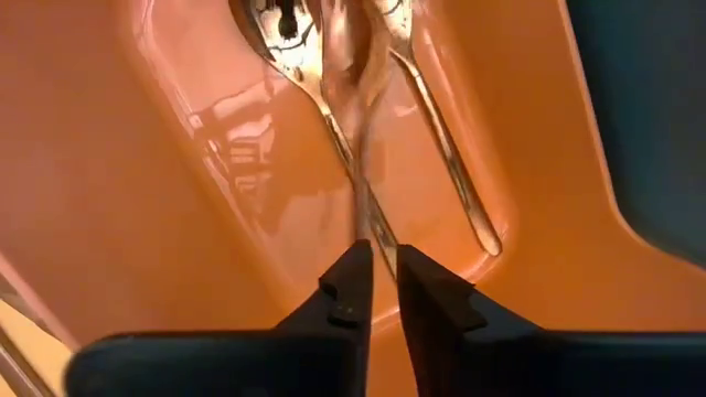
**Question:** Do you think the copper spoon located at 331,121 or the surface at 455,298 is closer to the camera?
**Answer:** surface at 455,298

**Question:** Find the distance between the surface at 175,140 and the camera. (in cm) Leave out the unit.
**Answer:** 18.1

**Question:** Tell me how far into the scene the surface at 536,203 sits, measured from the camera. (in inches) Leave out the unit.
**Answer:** 8.1

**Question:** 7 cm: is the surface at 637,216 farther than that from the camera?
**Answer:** yes

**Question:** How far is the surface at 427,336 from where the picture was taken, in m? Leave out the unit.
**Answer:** 0.075

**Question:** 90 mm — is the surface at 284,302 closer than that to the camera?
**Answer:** no

